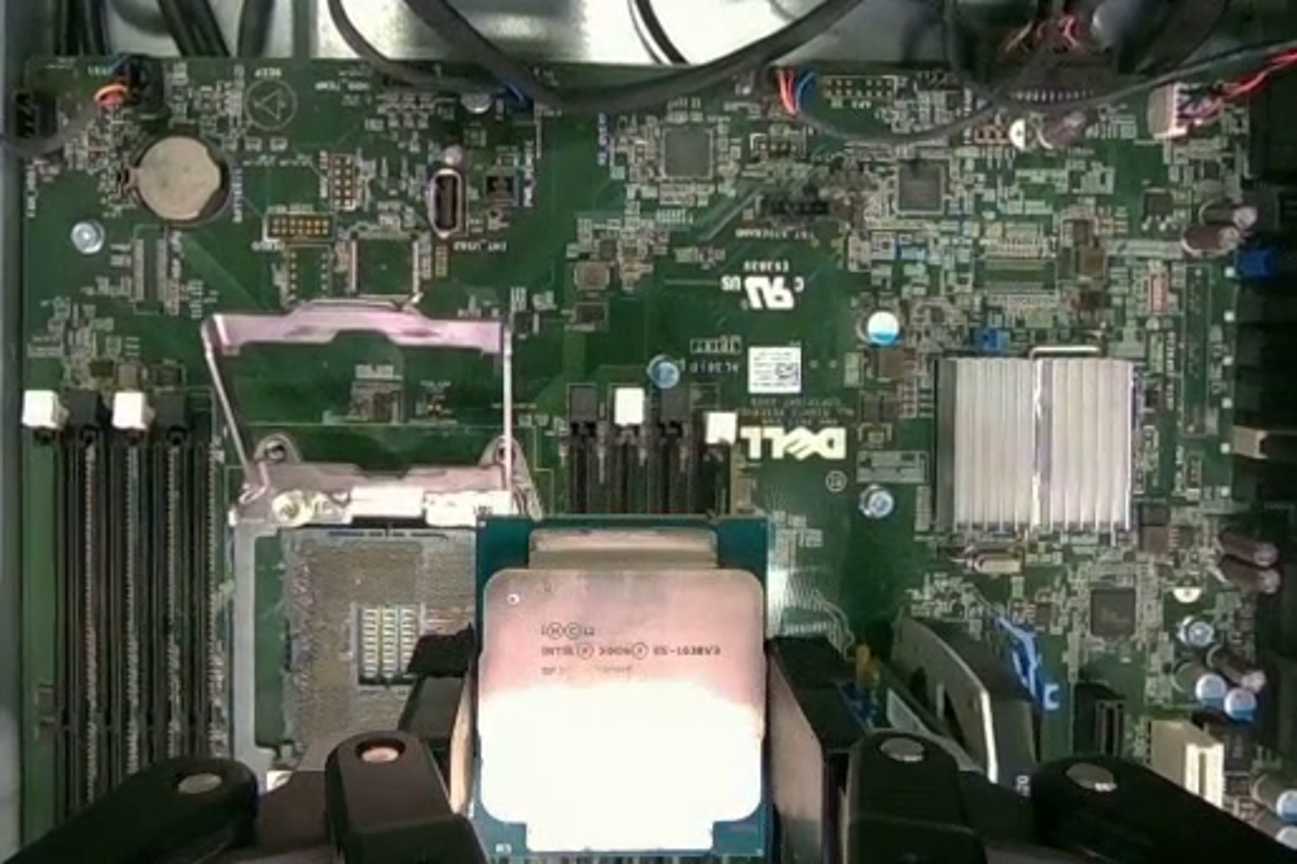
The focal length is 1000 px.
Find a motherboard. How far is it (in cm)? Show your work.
Position in the image: (784, 323)
Edges: (26, 448), (1228, 426)
Size in pixels = sqrt((1228 - 26)^2 + (448 - 426)^2) = 1202 px
Real size: about 30.1 cm
Depth = focal length * real size / size in pixels = 1000 * 30.1 / 1202 = 25.0 cm
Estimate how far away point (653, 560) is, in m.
0.15
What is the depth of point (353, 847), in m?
0.09
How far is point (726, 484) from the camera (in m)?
0.25
